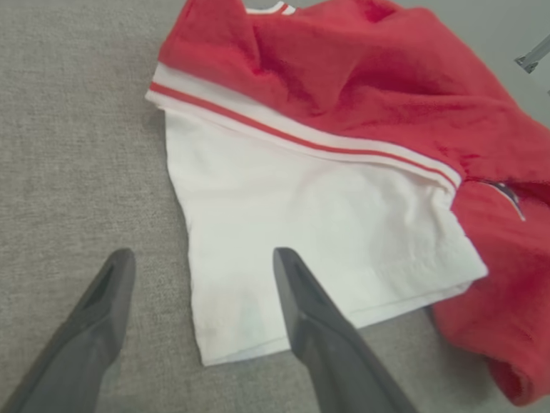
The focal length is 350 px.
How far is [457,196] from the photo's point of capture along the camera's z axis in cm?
18.2

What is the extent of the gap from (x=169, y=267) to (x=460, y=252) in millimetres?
116

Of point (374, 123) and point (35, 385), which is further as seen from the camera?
point (374, 123)

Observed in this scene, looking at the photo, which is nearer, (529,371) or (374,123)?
(529,371)

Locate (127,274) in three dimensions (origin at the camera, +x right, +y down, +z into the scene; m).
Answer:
(-0.039, 0.018, 0.087)

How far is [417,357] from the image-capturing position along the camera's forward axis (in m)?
0.159

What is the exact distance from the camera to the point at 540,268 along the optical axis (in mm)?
145

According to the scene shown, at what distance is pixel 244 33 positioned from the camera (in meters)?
0.140

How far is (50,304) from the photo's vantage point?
9.8 cm

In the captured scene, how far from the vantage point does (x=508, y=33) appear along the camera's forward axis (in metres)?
0.993

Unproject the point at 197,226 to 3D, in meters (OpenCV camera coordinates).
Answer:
(-0.030, 0.008, 0.133)

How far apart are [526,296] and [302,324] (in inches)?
4.29

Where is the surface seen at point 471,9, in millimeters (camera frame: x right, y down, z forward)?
(429, -435, 874)

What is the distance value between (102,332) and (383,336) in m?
0.123

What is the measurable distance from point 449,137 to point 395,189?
0.048 metres

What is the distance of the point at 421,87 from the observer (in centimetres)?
18.8

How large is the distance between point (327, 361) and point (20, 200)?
112 millimetres

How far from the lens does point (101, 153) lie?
5.32 inches

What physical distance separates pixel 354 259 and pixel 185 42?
0.363 ft

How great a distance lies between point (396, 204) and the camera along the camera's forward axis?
0.553 feet

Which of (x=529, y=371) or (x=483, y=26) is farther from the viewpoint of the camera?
(x=483, y=26)

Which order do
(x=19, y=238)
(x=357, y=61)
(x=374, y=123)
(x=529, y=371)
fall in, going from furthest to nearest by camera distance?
(x=374, y=123) > (x=357, y=61) > (x=529, y=371) > (x=19, y=238)

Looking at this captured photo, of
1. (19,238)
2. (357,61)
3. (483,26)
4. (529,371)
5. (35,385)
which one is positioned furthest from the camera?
(483,26)
